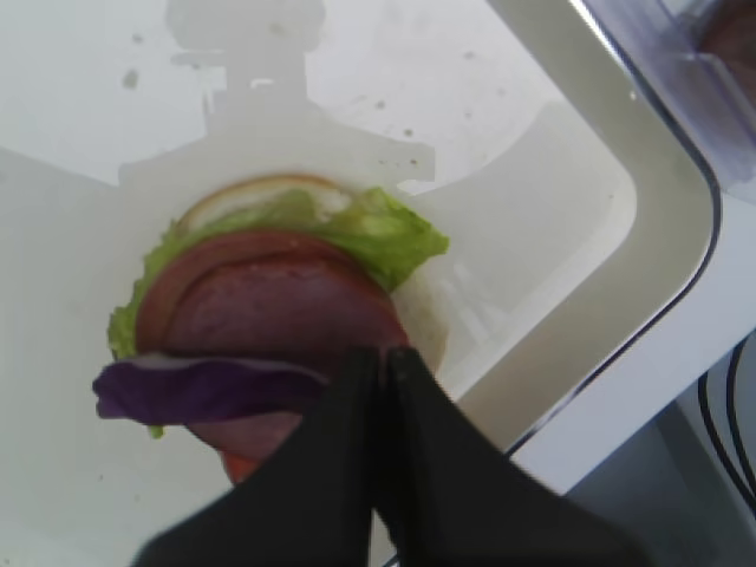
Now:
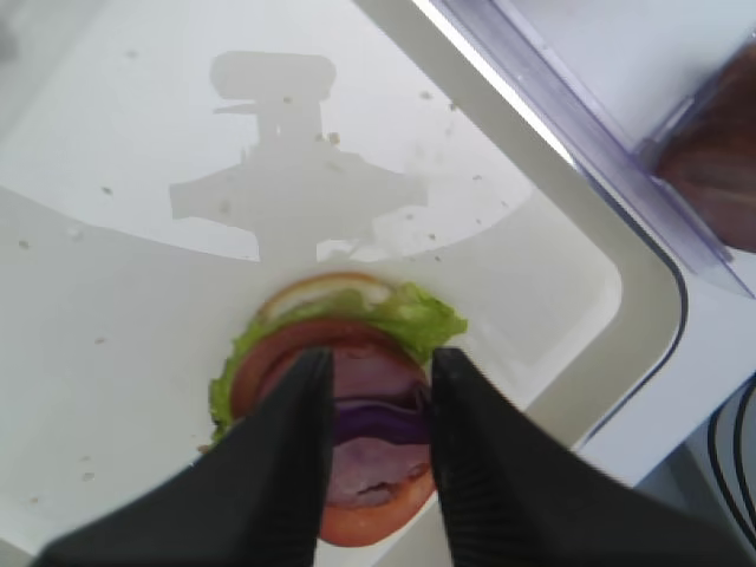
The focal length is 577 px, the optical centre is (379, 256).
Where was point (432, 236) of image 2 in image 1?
[409, 132]
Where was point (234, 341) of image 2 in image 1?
[145, 259]
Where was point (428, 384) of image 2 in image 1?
[396, 316]
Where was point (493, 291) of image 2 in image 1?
[481, 207]
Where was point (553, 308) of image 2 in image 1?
[554, 232]
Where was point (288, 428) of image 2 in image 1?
on the gripper
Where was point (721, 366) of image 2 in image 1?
[743, 309]
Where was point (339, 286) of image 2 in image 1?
[284, 188]
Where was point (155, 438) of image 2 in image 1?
[52, 381]
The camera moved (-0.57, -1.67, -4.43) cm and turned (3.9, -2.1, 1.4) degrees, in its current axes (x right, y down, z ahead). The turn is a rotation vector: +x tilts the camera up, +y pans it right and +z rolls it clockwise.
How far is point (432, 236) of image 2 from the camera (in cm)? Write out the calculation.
In image 1: (409, 132)
Lens distortion: small
With the camera's turn undone = (409, 132) rotated by (-3.9, 2.1, -1.4) degrees = (427, 171)
Disparity in y = 171 - 236 = -65 px
Pixels from centre = 171 - 256 = -85 px
Depth = (focal length * move down - pixels from centre * move ahead) / disparity = (577 * (-1.67) - (-85) * (-4.43)) / (-65) = (-963.59 - 376.55) / (-65) = -1340.14 / (-65) = 20.6 cm
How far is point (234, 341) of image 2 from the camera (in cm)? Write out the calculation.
In image 1: (145, 259)
Lens distortion: small
With the camera's turn undone = (145, 259) rotated by (-3.9, 2.1, -1.4) degrees = (169, 303)
Disparity in x = 169 - 234 = -65 px
Pixels from centre = 169 - 379 = -210 px
Depth = (focal length * move right - pixels from centre * move ahead) / disparity = (577 * (-0.57) - (-210) * (-4.43)) / (-65) = (-328.89 - 930.3) / (-65) = -1259.19 / (-65) = 19.4 cm
